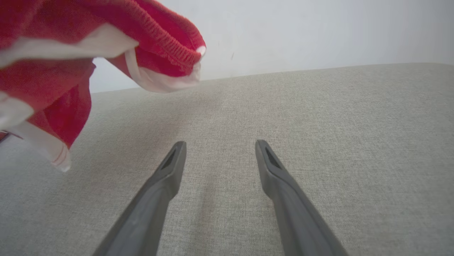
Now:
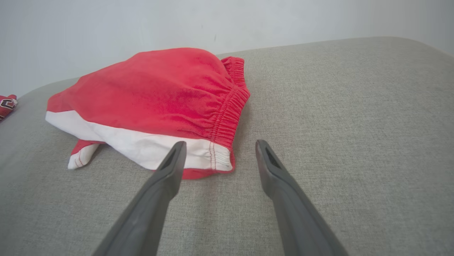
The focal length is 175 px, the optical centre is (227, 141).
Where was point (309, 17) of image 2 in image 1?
[339, 38]
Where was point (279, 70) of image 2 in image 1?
[321, 108]
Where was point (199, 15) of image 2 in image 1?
[218, 34]
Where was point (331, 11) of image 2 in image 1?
[364, 33]
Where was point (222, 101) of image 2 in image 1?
hidden
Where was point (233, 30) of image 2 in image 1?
[254, 50]
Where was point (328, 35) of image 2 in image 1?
[358, 58]
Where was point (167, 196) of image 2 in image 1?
on the gripper
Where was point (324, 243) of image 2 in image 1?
on the gripper
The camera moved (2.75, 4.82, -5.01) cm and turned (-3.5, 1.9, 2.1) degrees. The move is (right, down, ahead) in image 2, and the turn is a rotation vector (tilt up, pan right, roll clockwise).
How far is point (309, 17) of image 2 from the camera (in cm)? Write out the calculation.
In image 1: (339, 38)
Lens distortion: small
Corrected for the turn = (339, 38) rotated by (3.5, -1.9, -2.1) degrees = (331, 21)
Disparity in x = 331 − 309 = 22 px
Pixels from centre = 331 − 227 = 104 px
Depth = (focal length × move right − pixels from centre × move ahead) ÷ disparity = (175 × 2.75 − 104 × (-5.01)) ÷ 22 = (481.25 − (-521.04)) ÷ 22 = 1002.29 ÷ 22 = 45.6 cm
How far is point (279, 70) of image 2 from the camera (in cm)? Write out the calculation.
In image 1: (321, 108)
Lens distortion: small
Corrected for the turn = (321, 108) rotated by (3.5, -1.9, -2.1) degrees = (313, 94)
Disparity in x = 313 − 279 = 34 px
Pixels from centre = 313 − 227 = 86 px
Depth = (focal length × move right − pixels from centre × move ahead) ÷ disparity = (175 × 2.75 − 86 × (-5.01)) ÷ 34 = (481.25 − (-430.86)) ÷ 34 = 912.11 ÷ 34 = 26.8 cm
